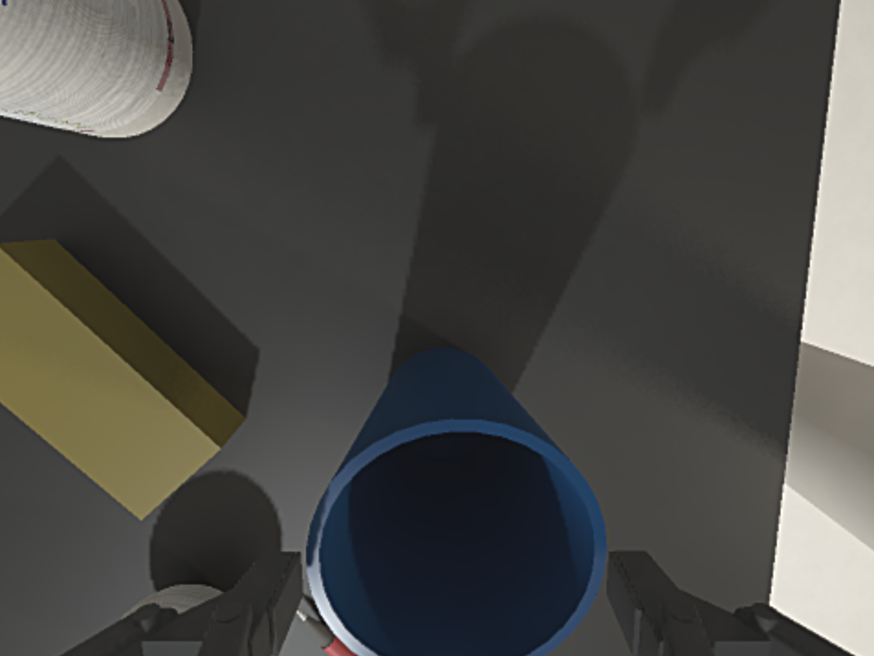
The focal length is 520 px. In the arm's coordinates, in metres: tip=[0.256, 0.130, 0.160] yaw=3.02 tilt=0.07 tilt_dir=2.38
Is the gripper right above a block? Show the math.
Block: at (81, 371)
Spot straight below the gripper: (440, 406)
Error right in the picture ~ -0.127 m
Error up in the picture ~ 0.027 m
Picture right, in the arm's axes = (cos(yaw), sin(yaw)) = (cos(3.02), sin(3.02)) = (-0.993, 0.121)
Picture up, in the arm's axes = (-sin(yaw), cos(yaw)) = (-0.121, -0.993)
Move = error right * picture right + error up * picture up = -0.127 * (-0.993, 0.121) + 0.027 * (-0.121, -0.993) = (0.123, -0.042) m
Target = tip + move = (0.256, 0.130) + (0.123, -0.042) = (0.379, 0.088) m
Length of the move = sqrt(0.123**2 + (-0.042)**2) = 0.130 m
Lined up (within 0.02 m)? 0.130 >= 0.02, so no
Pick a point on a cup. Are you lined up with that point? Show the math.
Cup: at (455, 530)
Spot straight below the gripper: (440, 406)
Error right in the picture ~ 0.003 m
Error up in the picture ~ -0.028 m
Picture right, in the arm's axes = (cos(yaw), sin(yaw)) = (cos(3.02), sin(3.02)) = (-0.993, 0.121)
Picture up, in the arm's axes = (-sin(yaw), cos(yaw)) = (-0.121, -0.993)
Move = error right * picture right + error up * picture up = 0.003 * (-0.993, 0.121) + (-0.028) * (-0.121, -0.993) = (0.000, 0.028) m
Target = tip + move = (0.256, 0.130) + (0.000, 0.028) = (0.256, 0.158) m
Length of the move = sqrt(0.000**2 + 0.028**2) = 0.028 m
Lined up (within 0.02 m)? 0.028 >= 0.02, so no
